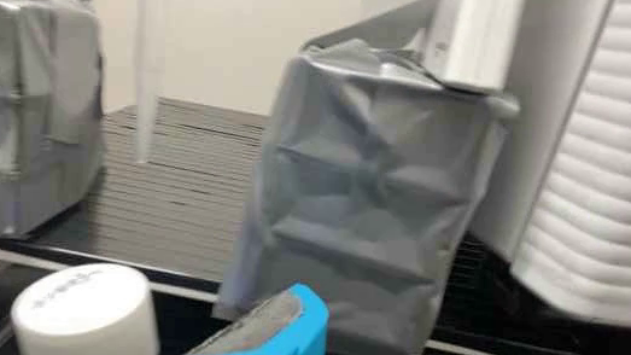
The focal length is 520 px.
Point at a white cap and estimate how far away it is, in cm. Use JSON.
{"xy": [83, 321], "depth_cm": 15.1}
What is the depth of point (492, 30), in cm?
17.7
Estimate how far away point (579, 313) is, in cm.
19.5
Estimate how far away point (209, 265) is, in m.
0.286
